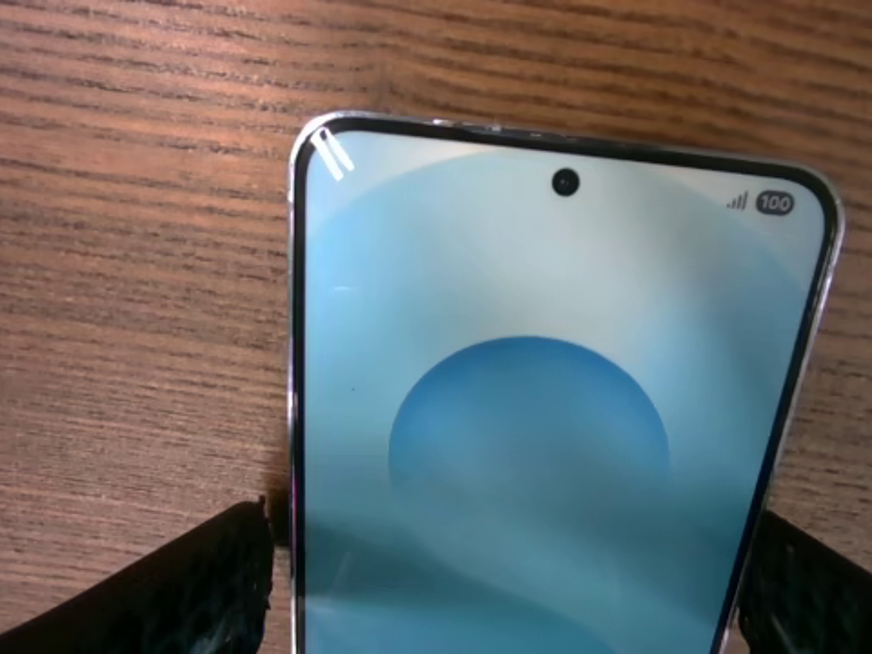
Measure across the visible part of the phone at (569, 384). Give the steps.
Real size ~ 7.2 cm
Edges: (291, 382), (796, 387)
Apparent size = sqrt((796 - 291)**2 + (387 - 382)**2) = 505 px
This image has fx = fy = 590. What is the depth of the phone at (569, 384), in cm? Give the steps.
Distance = focal length * real size / apparent size = 590 * 7.2 / 505 = 8.4 cm
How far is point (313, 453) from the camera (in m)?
0.09
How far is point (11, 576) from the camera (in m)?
0.10
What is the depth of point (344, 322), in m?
0.08
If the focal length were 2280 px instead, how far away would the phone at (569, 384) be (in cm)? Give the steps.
Distance = focal length * real size / apparent size = 2280 * 7.2 / 505 = 32.5 cm
